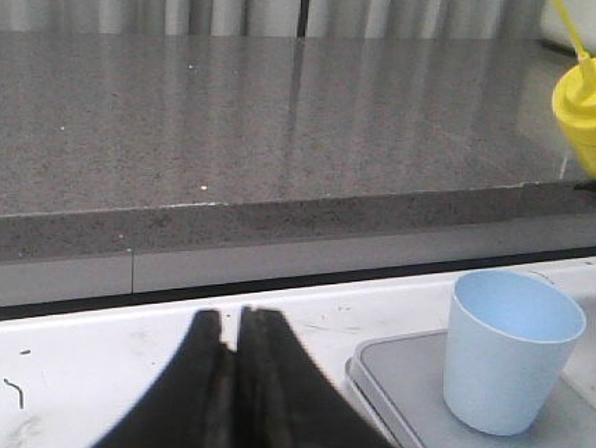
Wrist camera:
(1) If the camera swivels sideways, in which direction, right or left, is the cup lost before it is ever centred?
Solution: Left
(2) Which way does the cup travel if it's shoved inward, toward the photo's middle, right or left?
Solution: Left
